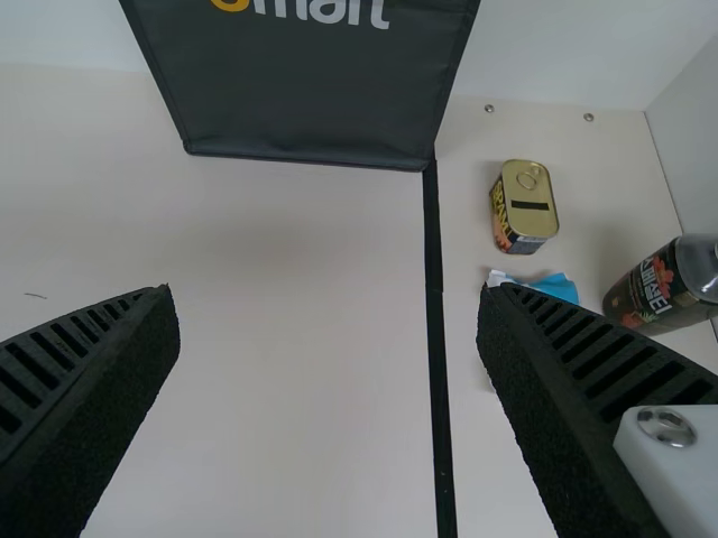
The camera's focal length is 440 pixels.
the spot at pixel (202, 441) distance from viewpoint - 40 centimeters
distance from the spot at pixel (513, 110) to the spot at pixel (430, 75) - 22 centimeters
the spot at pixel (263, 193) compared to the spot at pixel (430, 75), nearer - The spot at pixel (430, 75)
